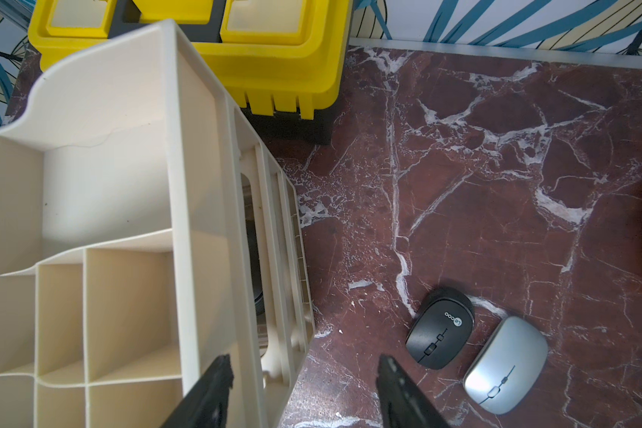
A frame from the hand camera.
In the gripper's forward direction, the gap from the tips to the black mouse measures 0.17m.
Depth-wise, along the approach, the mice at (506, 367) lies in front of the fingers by 0.14m.
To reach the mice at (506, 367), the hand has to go right.
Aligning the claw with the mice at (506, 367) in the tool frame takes 0.24m to the right and 0.19m down.
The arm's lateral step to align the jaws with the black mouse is 0.17m to the right.
